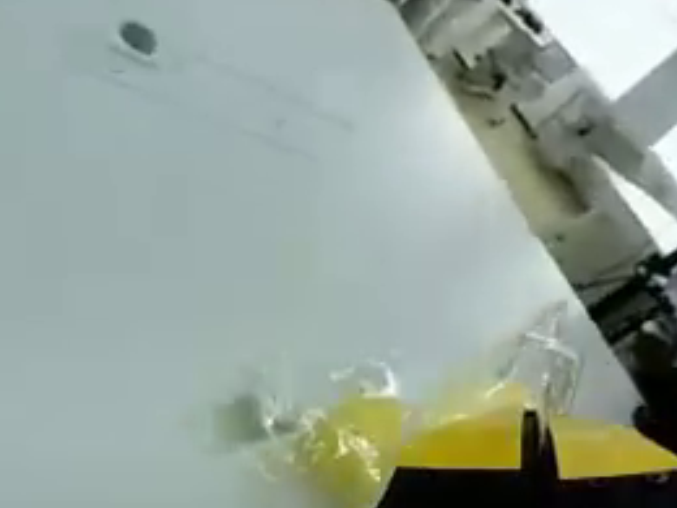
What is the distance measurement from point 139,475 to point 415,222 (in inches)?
17.22

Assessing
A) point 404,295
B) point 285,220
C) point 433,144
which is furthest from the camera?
point 433,144

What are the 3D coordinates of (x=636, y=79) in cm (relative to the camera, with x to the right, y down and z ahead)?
(270.9, -159.9, 435.0)

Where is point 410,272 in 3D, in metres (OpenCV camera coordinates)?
(0.069, 0.017, 0.538)

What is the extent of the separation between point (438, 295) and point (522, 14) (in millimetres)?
4771

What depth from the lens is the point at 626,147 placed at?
4.334 m

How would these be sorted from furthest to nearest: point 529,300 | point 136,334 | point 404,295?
point 529,300, point 404,295, point 136,334

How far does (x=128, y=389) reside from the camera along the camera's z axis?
0.270 metres

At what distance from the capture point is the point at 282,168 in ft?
1.618

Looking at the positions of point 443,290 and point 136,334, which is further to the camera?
point 443,290

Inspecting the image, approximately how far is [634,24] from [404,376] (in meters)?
5.302

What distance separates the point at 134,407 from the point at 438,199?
510 millimetres

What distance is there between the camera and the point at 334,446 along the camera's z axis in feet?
0.968

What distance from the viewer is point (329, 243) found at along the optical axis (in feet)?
1.557

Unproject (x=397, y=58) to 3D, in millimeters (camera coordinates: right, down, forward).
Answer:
(96, -348, 947)

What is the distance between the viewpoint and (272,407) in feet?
1.074

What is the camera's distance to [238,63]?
0.538m

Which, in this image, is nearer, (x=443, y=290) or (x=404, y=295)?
(x=404, y=295)

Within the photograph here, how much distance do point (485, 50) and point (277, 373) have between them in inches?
189.47

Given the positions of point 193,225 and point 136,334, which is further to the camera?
point 193,225

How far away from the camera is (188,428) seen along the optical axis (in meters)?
0.280

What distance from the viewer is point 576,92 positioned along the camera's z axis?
459.4 cm

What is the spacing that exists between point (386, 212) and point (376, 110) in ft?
0.691
